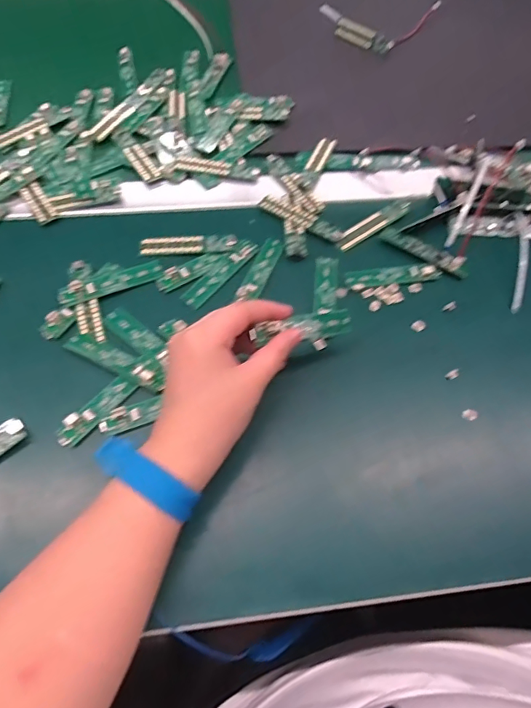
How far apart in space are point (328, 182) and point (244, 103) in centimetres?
13.4

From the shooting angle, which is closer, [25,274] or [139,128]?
[25,274]

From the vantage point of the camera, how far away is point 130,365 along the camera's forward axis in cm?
36.8

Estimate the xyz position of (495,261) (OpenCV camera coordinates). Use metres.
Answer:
(0.201, -0.081, 0.421)

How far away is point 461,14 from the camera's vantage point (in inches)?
26.13

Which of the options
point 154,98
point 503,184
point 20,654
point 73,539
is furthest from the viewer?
point 154,98

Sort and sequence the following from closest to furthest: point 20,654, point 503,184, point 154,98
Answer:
point 20,654
point 503,184
point 154,98

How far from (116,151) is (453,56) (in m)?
0.533

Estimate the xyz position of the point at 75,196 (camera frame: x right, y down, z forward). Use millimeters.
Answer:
(-176, -145, 446)

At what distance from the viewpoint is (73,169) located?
0.466 metres

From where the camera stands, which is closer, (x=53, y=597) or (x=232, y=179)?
(x=53, y=597)

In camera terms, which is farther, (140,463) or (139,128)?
(139,128)

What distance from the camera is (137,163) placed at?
476mm

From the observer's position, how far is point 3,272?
0.403 meters

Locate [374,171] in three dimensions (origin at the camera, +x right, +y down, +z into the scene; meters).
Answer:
(0.112, -0.186, 0.493)

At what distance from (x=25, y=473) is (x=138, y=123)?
36.6cm

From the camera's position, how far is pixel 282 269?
0.422 meters

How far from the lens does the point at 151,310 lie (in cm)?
39.6

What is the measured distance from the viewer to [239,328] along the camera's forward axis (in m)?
0.304

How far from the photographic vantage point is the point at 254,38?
948 mm

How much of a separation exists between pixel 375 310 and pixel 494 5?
52.2 cm

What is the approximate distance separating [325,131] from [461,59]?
301 millimetres

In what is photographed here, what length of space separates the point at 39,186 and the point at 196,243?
0.162m
